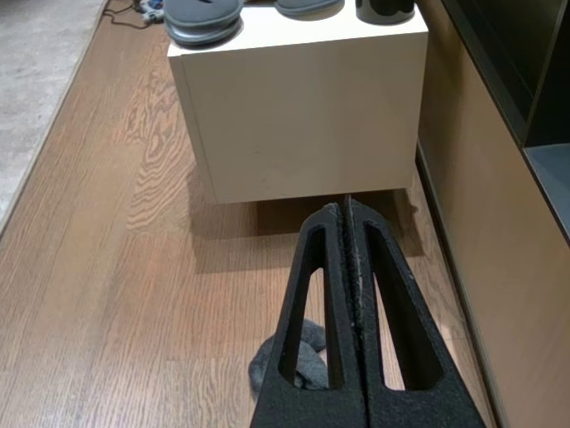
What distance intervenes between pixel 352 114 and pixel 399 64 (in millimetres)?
107

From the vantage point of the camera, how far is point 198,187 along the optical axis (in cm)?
118.7

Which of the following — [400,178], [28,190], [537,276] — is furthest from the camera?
[28,190]

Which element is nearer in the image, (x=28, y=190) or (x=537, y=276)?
(x=537, y=276)

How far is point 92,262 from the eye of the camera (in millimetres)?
1045

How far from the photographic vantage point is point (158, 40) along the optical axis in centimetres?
170.0

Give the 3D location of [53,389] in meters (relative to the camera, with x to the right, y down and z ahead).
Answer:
(-0.380, 0.285, 0.855)

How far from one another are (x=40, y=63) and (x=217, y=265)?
1035 millimetres

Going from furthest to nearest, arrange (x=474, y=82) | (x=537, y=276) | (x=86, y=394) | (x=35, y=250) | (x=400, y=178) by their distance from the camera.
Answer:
(x=35, y=250), (x=400, y=178), (x=86, y=394), (x=474, y=82), (x=537, y=276)

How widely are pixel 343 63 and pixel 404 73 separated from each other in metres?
0.096

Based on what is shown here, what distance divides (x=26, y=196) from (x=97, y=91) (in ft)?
1.421

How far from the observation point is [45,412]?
825mm

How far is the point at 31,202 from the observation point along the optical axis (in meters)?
1.189

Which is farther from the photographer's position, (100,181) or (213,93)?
(100,181)

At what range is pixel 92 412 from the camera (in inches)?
32.20

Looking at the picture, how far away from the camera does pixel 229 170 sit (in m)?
0.921

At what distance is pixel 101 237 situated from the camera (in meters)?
1.096

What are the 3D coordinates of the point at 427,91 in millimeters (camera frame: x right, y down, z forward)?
(269, -236, 1023)

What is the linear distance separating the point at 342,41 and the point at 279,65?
9.9cm

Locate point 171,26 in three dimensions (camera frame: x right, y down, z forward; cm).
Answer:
(-17.0, -27.6, 79.9)

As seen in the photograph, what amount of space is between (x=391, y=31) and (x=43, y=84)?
3.773ft

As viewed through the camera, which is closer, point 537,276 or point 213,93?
point 537,276

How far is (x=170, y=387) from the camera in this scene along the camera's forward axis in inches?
32.99
